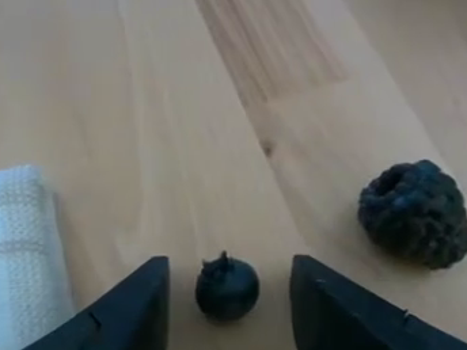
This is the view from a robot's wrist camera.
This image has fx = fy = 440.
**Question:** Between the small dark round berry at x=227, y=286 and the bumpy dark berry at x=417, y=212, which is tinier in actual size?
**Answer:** small dark round berry

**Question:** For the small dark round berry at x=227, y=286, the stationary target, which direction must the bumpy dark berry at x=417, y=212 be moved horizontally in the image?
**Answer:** left

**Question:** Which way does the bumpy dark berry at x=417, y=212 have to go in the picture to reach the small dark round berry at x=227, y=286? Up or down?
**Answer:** down

